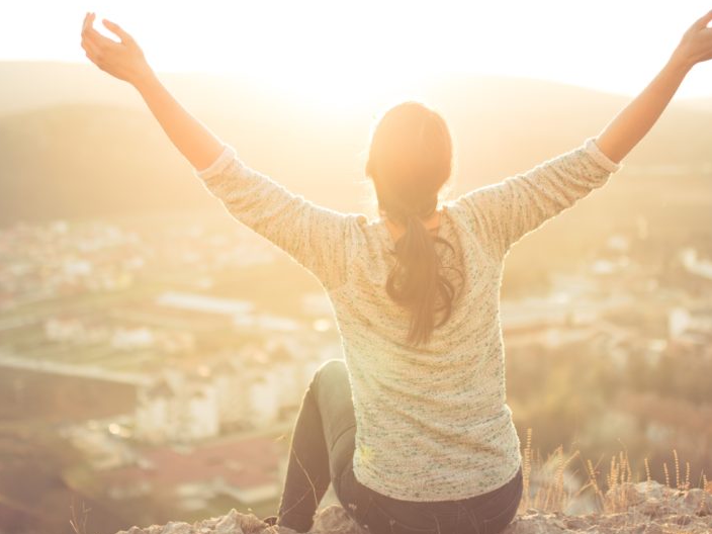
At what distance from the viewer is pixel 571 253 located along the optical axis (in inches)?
1716

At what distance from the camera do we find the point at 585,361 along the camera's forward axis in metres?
22.5

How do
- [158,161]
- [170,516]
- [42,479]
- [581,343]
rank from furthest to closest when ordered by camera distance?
[158,161] > [581,343] > [42,479] > [170,516]

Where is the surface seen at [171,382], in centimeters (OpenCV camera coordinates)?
(-477, 299, 2018)

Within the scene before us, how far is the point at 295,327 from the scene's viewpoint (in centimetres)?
2815

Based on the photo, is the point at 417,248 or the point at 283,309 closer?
the point at 417,248

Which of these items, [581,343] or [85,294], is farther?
[85,294]

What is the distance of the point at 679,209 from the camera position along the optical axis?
4863cm

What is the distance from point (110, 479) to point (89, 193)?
130 ft

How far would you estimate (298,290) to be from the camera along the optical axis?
35.1 meters

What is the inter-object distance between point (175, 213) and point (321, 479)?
49714 mm

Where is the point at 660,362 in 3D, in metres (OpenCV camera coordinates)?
(7.93, 2.48, 20.91)

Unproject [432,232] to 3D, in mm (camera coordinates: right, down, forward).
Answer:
(184, -85, 1903)

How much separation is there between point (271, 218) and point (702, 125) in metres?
73.5

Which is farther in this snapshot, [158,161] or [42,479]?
[158,161]

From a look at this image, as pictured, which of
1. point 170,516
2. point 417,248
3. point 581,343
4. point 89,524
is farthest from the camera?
point 581,343

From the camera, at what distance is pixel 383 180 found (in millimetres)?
1874

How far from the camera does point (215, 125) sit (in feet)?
168

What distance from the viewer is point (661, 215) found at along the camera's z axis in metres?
48.2

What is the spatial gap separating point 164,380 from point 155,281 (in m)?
17.3

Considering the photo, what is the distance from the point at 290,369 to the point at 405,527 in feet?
65.1

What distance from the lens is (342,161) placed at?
48738mm

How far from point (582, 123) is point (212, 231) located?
1077 inches
